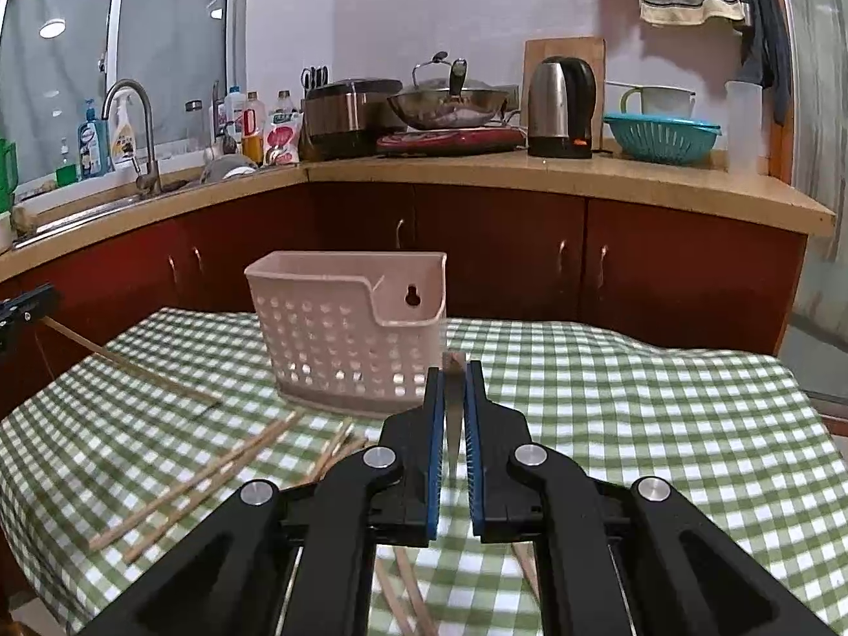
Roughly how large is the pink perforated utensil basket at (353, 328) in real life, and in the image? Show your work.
True size: about 15.7 cm
Edges: (344, 412), (345, 252)
Size in the image = sqrt((345 - 344)^2 + (412 - 252)^2) = 160 px
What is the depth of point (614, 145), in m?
1.029
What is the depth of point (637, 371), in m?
0.404
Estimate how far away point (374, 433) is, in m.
0.345
